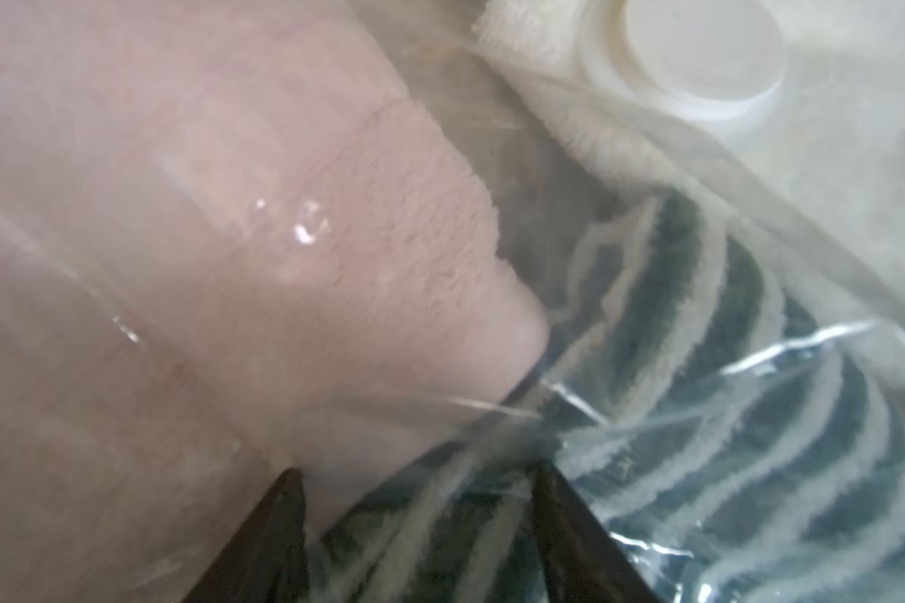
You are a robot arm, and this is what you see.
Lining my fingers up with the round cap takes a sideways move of 7 centimetres to the right.
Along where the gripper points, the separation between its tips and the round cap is 5 centimetres.
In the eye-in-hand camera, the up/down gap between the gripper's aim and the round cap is 8 centimetres up.
